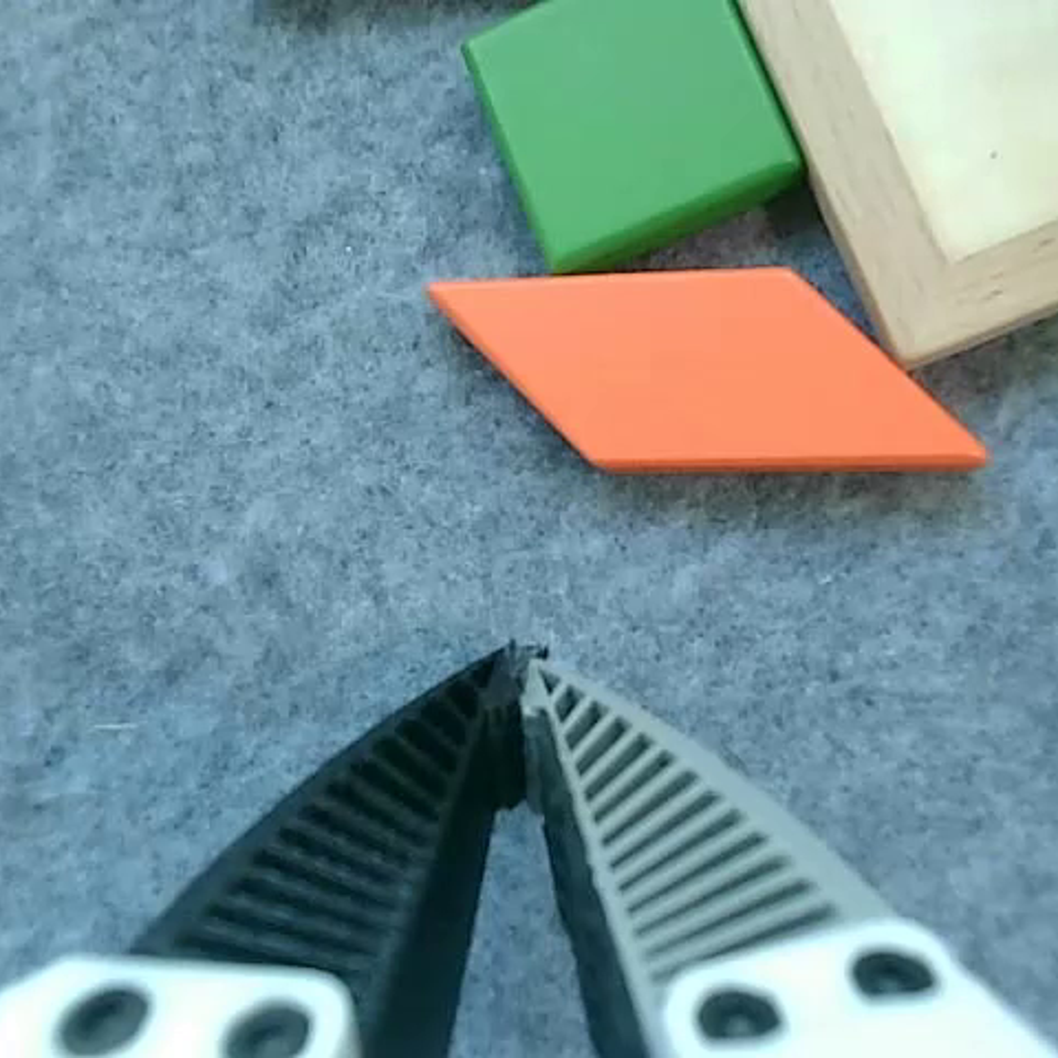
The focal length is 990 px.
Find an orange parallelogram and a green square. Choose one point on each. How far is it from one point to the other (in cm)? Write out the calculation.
Orange parallelogram: at (713, 366), depth ≈ 12.5 cm
Green square: at (629, 122), depth ≈ 12.8 cm
Gap across the image ≈ 3.3 cm
Depth gap = 12.8 - 12.5 = 0.3 cm
Distance = √(gap across the image² + depth gap²) = √(3.3² + 0.3²) = 3.3 cm
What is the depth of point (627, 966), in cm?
7.9
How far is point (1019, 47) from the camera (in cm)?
12.6
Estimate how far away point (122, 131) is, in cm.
15.5
